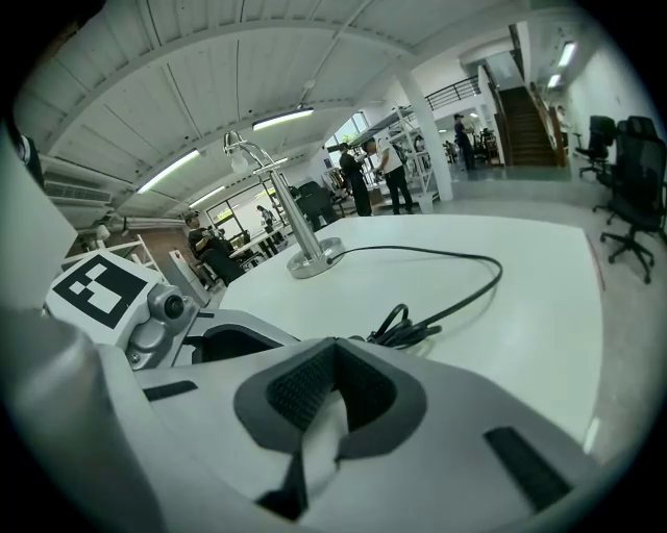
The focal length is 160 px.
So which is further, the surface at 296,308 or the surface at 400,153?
The surface at 400,153
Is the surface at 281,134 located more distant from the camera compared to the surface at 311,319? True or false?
True
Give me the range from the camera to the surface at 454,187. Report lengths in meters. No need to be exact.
About 2.4 m
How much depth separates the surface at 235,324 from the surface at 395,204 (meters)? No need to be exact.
About 2.6 m
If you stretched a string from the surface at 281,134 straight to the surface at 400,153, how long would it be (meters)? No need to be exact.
About 3.0 m
